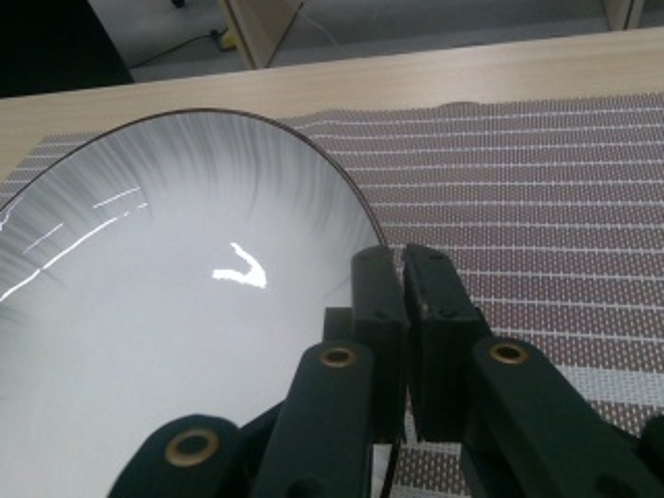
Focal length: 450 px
Relative to the camera, pixel <368, 25> sits at a depth of 1.620 m.
For pixel <173, 362> versus pixel <440, 146>, the deeper object is pixel <440, 146>.
Looking at pixel <494, 183> and pixel <357, 52>, what sits nearer the lens is pixel <494, 183>.
For pixel <21, 378> versus pixel <416, 283>, the deeper object is pixel <21, 378>.
The 3D distance between pixel <416, 283> and pixel <494, 183> comes to 0.141 m.
